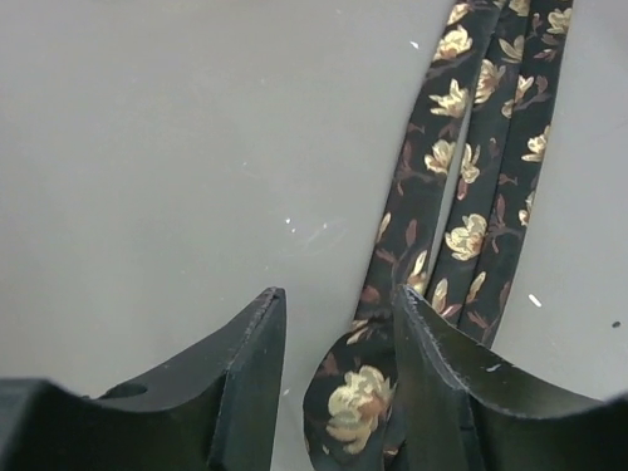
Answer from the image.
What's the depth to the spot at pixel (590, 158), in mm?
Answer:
298 millimetres
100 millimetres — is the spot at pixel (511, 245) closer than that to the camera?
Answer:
no
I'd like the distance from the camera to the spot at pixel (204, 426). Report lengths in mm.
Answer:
66 millimetres
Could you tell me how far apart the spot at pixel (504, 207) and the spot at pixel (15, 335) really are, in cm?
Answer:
27.1 centimetres
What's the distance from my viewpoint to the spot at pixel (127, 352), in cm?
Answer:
25.0 centimetres
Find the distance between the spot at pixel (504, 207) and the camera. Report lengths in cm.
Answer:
27.9 centimetres
